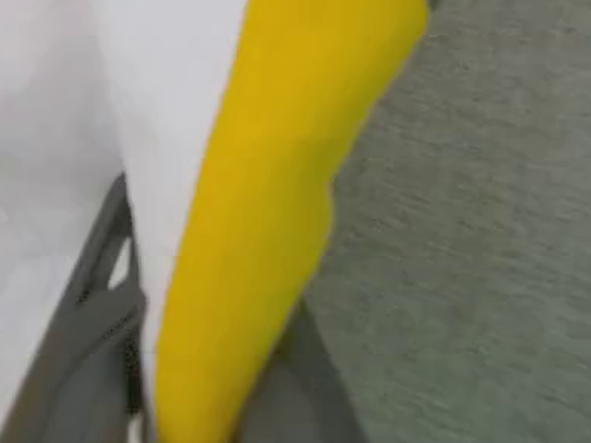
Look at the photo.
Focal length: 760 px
Input: Tell me the distance between point <487, 54> and point <562, 315>.
A. 2.7 centimetres
B. 4.4 centimetres
Output: B. 4.4 centimetres
Input: Estimate the camera's range to point <435, 98>.
A. 23.4 centimetres
B. 13.0 centimetres
Output: B. 13.0 centimetres
Input: please estimate depth for point <422, 71>
A. 13.0 centimetres
B. 6.3 centimetres
C. 26.8 centimetres
Output: A. 13.0 centimetres
Input: Depth reading at point <421, 324>?
A. 8.0 centimetres
B. 13.3 centimetres
Output: B. 13.3 centimetres
Input: From this vantage point, how far off is point <355, 342>?
A. 13.4 centimetres
B. 26.1 centimetres
Output: A. 13.4 centimetres
Input: How far from point <410, 149> is point <355, 342>?
A. 7.7 centimetres
B. 2.2 centimetres
C. 5.1 centimetres
D. 3.3 centimetres
Output: D. 3.3 centimetres
